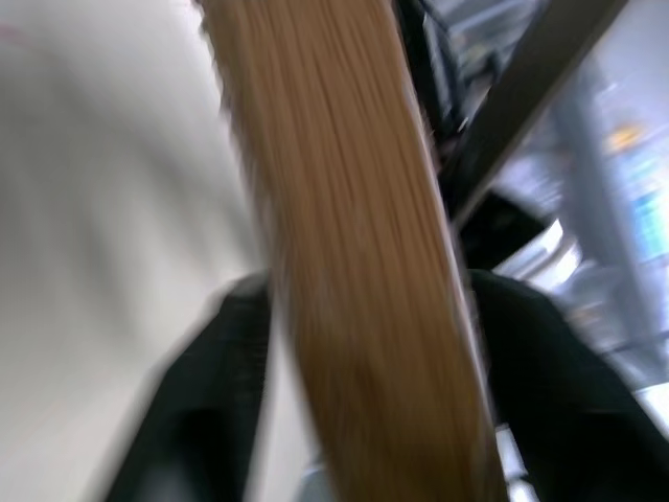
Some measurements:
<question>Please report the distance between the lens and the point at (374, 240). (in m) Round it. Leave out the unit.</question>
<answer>0.07</answer>
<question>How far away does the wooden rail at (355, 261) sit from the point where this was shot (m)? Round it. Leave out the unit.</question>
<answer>0.07</answer>
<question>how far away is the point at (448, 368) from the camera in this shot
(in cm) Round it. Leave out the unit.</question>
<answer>6</answer>
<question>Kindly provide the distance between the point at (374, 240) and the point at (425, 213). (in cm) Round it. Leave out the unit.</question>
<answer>1</answer>
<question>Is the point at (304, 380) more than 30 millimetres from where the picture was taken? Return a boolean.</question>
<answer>true</answer>
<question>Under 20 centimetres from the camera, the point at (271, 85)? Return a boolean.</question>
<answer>true</answer>
